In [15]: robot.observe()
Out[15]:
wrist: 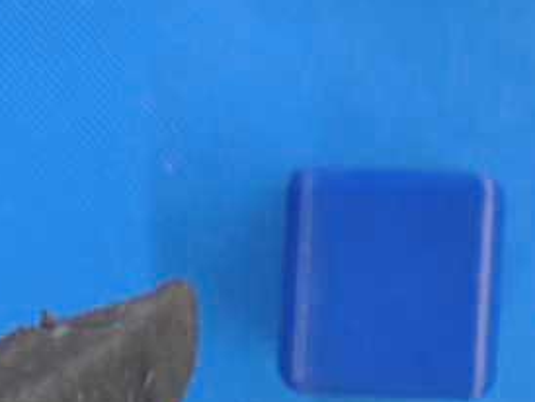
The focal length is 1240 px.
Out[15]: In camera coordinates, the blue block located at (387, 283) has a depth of 22.1 cm.
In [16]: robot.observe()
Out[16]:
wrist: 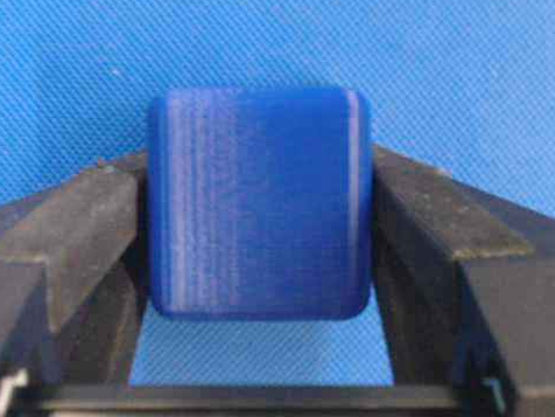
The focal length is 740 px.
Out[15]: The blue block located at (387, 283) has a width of 3.7 cm.
